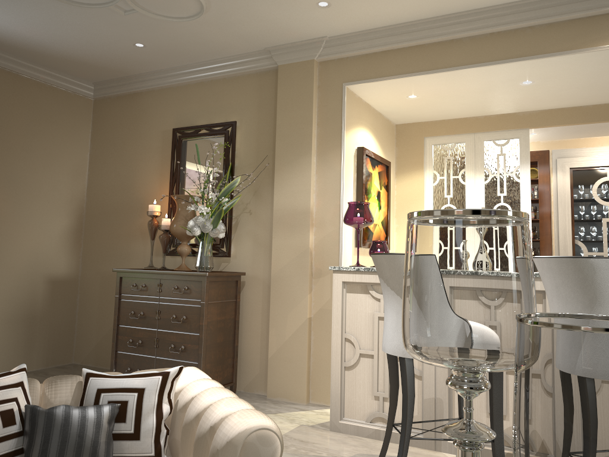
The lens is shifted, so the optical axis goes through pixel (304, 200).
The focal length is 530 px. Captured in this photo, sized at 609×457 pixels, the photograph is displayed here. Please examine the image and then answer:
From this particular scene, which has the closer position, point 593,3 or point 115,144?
point 593,3

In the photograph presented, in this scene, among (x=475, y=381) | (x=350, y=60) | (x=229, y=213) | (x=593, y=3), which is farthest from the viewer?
(x=229, y=213)

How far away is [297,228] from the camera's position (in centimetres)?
348

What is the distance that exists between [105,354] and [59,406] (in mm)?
3209

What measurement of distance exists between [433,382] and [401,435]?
23.2 inches

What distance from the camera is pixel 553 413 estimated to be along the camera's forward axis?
0.73 meters

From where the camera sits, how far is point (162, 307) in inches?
136

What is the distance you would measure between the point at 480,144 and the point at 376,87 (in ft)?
3.69

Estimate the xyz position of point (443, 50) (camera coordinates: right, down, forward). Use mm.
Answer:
(853, -917, 3222)

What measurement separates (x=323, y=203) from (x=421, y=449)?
1.57 metres

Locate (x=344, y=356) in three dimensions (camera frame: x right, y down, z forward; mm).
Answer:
(214, 841, 2844)

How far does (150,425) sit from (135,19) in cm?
269

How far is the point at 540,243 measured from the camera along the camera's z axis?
5.21m

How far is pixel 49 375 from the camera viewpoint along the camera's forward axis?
154 inches

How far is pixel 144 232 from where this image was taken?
418 cm

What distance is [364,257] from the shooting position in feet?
12.2

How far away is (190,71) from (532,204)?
367 centimetres

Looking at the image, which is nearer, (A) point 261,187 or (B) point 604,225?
(A) point 261,187

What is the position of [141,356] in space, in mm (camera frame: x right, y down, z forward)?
(-1079, 1033, 3480)

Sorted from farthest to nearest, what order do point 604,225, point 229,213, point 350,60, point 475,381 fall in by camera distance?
point 604,225 → point 229,213 → point 350,60 → point 475,381

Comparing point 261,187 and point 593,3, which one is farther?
point 261,187

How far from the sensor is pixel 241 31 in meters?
3.45

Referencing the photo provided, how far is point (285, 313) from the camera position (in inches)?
136
